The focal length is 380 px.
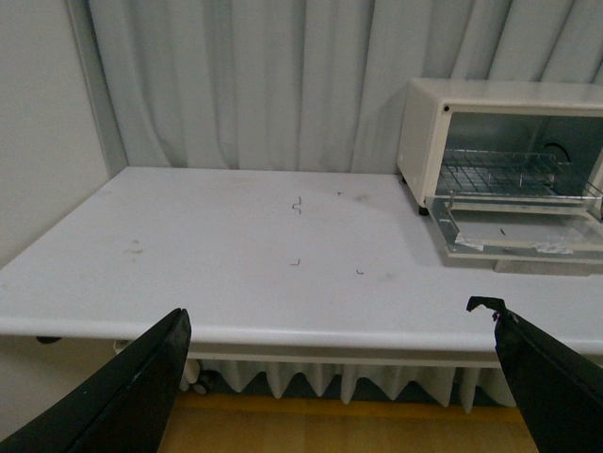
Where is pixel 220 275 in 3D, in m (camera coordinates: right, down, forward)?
(-0.111, 0.059, 0.516)

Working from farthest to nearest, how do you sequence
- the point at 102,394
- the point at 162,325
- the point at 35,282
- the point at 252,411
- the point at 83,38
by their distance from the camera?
the point at 252,411 > the point at 83,38 > the point at 35,282 > the point at 162,325 > the point at 102,394

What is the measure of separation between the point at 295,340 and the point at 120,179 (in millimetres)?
583

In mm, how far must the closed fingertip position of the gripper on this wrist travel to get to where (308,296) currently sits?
384

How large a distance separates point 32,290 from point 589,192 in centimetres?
83.0

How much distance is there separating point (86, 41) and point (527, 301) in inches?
32.28

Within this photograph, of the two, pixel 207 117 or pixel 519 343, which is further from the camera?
pixel 207 117

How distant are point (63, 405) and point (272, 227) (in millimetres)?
564

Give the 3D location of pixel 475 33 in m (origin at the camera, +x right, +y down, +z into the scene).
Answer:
(0.308, -0.351, 0.659)

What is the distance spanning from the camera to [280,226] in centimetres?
63.6

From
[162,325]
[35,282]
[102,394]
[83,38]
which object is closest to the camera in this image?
[102,394]

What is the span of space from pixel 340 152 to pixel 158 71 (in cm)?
38.6

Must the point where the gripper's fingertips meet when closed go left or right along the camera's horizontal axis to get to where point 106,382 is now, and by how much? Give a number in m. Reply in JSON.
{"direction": "left", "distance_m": 0.047}

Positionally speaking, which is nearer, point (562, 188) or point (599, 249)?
point (599, 249)

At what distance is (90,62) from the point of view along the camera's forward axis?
681 mm

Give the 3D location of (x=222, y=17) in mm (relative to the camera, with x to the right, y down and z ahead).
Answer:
(-138, -379, 660)

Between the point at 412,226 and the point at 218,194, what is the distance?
0.373 metres

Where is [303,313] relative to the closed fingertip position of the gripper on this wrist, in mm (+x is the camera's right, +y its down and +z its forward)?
(-6, 77, 352)

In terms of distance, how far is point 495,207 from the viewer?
0.571m

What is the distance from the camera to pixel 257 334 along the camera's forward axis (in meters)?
0.426

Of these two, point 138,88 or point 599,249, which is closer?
point 599,249

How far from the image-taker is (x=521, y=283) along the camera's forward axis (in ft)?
1.655

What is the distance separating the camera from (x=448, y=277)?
51.4 cm

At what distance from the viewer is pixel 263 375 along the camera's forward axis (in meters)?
0.992

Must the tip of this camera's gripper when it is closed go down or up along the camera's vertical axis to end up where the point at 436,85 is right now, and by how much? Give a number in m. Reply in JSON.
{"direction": "up", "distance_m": 0.270}

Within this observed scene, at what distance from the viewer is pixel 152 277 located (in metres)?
0.507

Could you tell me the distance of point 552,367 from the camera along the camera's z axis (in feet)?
0.263
